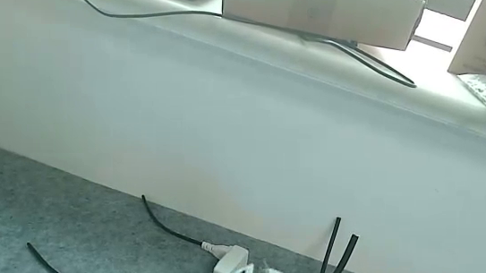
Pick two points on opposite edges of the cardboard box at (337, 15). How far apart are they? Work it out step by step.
Physical size ≈ 17.9 cm
Endpoints: (229, 15), (421, 15)
Apparent size = 421 − 229 = 192 px
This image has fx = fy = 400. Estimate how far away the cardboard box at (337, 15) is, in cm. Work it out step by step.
Distance = focal length × physical size ÷ apparent size = 400 × 17.9 ÷ 192 = 37.3 cm
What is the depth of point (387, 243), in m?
0.499
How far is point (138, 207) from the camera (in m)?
0.541
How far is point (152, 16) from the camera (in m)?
0.383
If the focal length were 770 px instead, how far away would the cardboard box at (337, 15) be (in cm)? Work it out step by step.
Distance = focal length × physical size ÷ apparent size = 770 × 17.9 ÷ 192 = 71.8 cm
